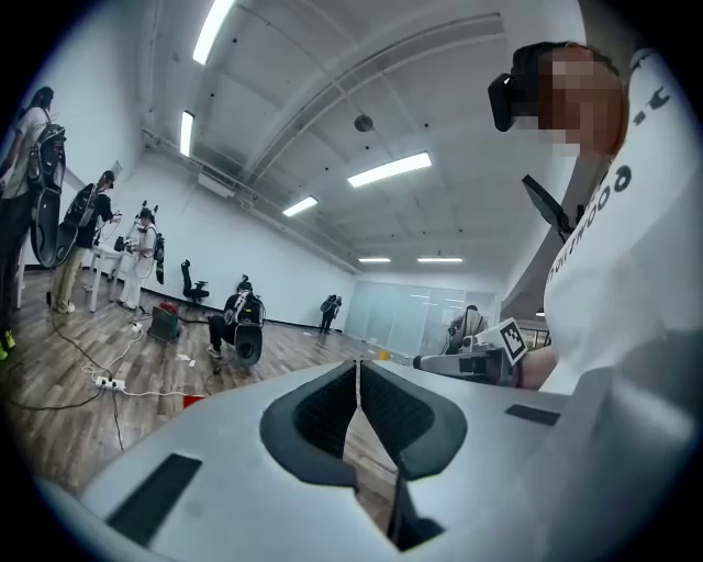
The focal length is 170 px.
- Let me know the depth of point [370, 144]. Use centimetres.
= 234
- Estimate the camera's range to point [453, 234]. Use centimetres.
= 418
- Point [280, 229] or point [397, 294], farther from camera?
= point [397, 294]
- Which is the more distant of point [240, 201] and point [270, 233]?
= point [270, 233]
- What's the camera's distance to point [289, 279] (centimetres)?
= 491
